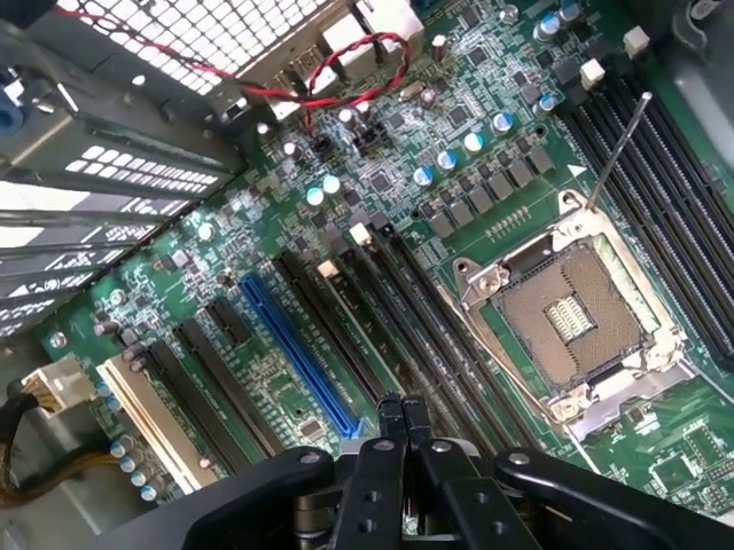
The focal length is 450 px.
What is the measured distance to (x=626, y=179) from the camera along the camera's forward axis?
199 millimetres

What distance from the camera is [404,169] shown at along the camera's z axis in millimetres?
208

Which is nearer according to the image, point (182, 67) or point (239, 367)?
point (182, 67)

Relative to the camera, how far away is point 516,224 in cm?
20.6

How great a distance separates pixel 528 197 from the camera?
204 mm

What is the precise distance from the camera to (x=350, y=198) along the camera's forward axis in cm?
21.2

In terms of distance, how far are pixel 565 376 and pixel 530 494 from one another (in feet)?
0.421

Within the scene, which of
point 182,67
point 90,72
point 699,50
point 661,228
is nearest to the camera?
point 90,72

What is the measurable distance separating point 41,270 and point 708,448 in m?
0.304

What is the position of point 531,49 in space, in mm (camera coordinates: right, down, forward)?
(73, -102, 197)

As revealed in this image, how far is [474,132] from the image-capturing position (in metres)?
0.203

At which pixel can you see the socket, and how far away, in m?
[575,315], 0.208 m

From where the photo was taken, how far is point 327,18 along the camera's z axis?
175 mm

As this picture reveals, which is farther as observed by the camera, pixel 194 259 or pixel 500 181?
pixel 194 259

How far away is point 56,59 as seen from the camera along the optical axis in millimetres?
111

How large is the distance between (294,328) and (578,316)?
13.4 centimetres

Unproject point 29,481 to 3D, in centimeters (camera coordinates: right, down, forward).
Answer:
(-14.4, 8.6, 19.1)

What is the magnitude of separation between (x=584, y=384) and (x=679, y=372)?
3.8 centimetres
